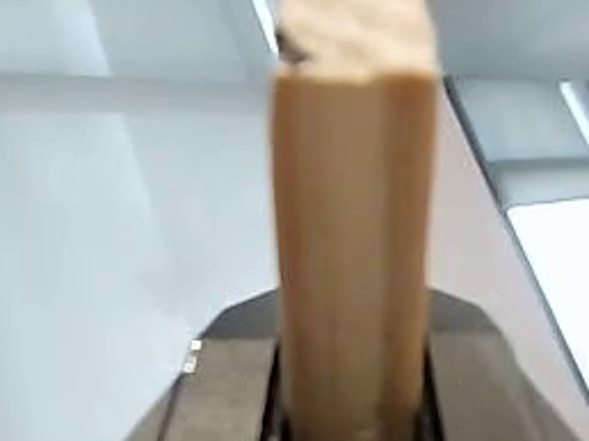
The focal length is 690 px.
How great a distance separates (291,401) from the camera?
6.8 centimetres

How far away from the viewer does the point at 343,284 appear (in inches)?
2.46

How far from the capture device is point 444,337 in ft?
0.24

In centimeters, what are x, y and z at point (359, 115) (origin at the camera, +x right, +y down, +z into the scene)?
(0.5, -0.9, 5.8)

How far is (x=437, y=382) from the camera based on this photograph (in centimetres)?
6.7

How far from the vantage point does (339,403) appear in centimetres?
6.7

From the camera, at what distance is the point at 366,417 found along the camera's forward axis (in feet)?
0.22

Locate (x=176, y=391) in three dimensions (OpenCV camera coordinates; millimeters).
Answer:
(-12, 17, 70)

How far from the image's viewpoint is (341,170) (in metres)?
0.06

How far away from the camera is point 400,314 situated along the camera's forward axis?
63 mm

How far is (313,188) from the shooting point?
60 millimetres

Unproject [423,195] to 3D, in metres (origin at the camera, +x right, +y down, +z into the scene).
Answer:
(0.011, -0.002, 0.060)
